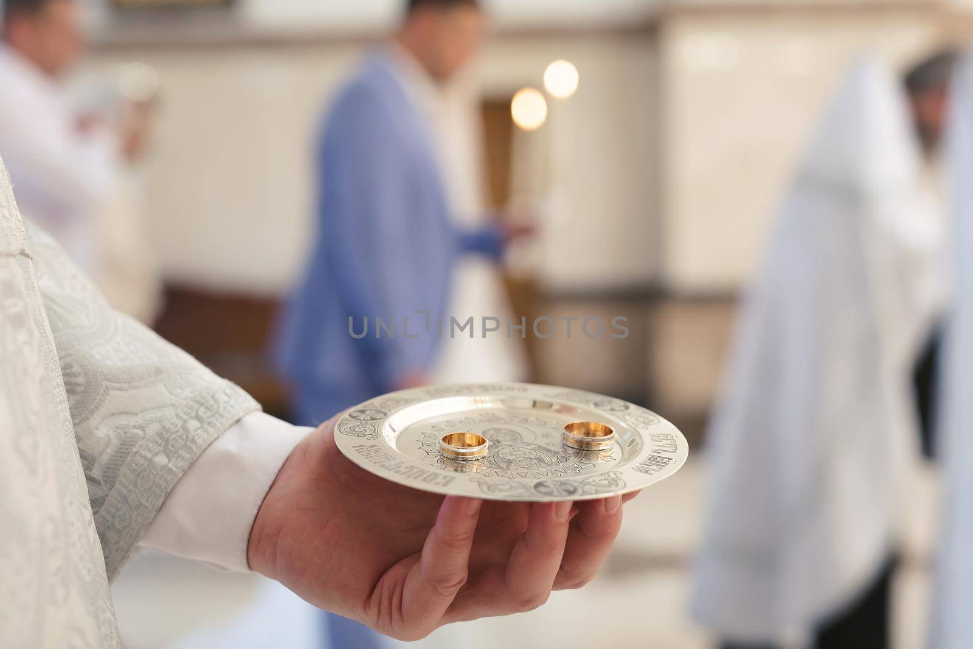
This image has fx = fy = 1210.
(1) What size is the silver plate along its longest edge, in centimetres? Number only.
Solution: 16
